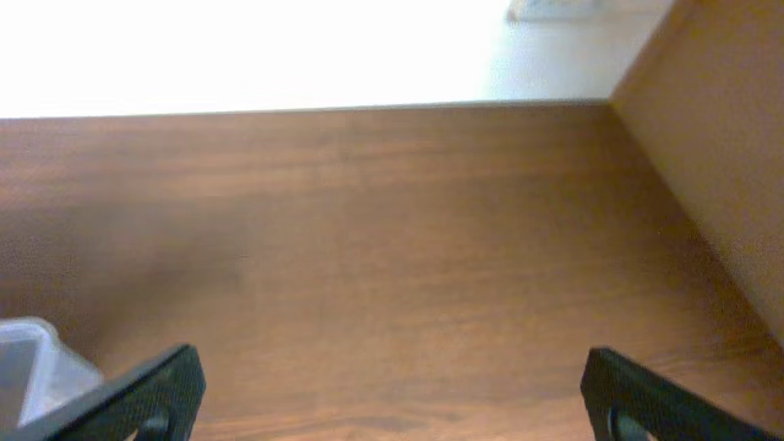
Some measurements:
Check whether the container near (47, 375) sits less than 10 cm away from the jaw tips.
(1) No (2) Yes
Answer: 1
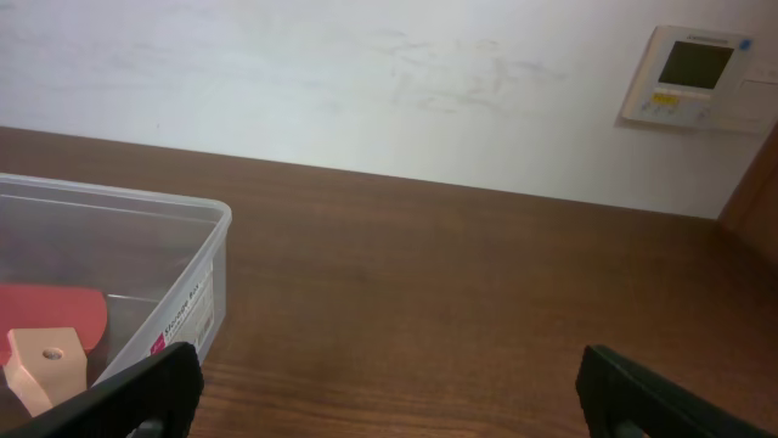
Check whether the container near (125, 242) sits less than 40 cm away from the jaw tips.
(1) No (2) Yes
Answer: 2
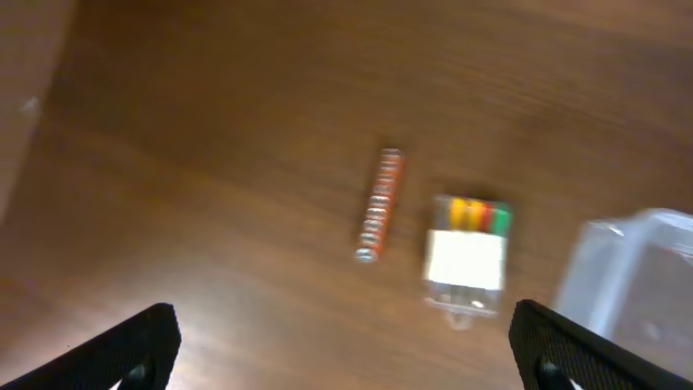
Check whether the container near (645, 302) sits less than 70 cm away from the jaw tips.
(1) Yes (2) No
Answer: 1
